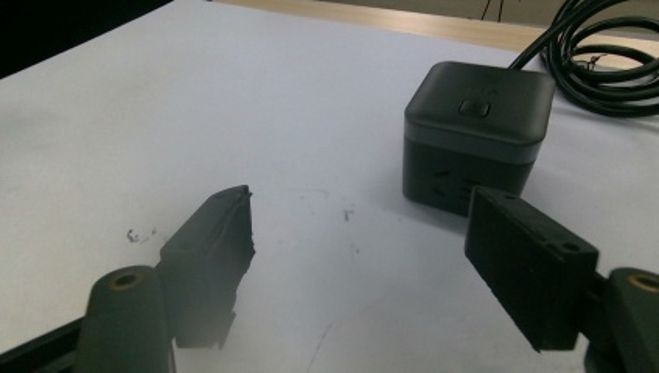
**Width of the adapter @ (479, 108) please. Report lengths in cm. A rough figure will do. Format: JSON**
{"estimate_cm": 6}

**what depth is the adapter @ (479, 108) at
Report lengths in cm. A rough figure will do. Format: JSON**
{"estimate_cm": 15}

